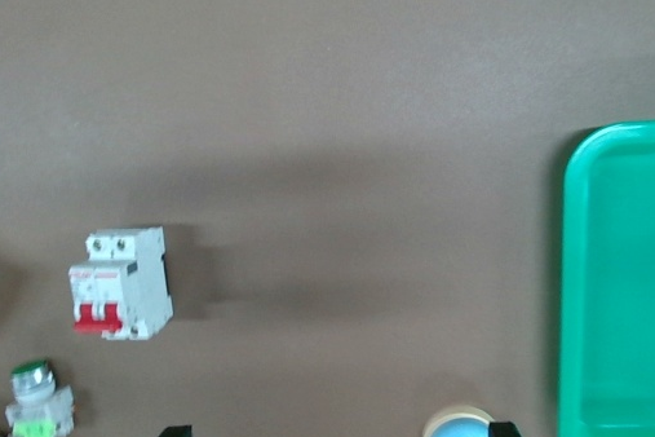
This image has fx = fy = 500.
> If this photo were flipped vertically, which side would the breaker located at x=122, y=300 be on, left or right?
left
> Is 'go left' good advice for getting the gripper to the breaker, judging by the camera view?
yes
